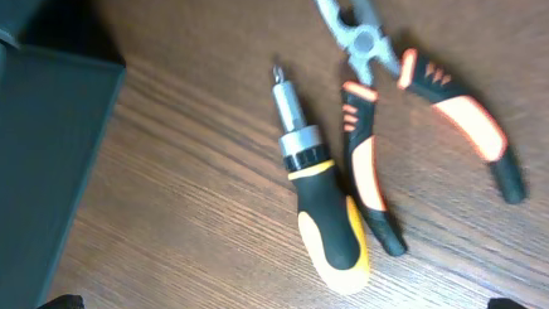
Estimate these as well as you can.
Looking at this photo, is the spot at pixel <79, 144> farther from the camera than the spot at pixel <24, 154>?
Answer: yes
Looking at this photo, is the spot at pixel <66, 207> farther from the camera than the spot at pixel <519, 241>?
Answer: yes
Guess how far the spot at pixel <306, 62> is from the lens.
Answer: I'd say 21.8 centimeters.
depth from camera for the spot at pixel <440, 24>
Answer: Estimated at 20.3 centimeters.
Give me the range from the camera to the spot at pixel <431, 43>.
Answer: Approximately 20.5 centimeters.
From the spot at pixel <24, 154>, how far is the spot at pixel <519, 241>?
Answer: Approximately 24.6 centimeters.
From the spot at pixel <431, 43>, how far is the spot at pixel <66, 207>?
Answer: About 22.4 centimeters apart.
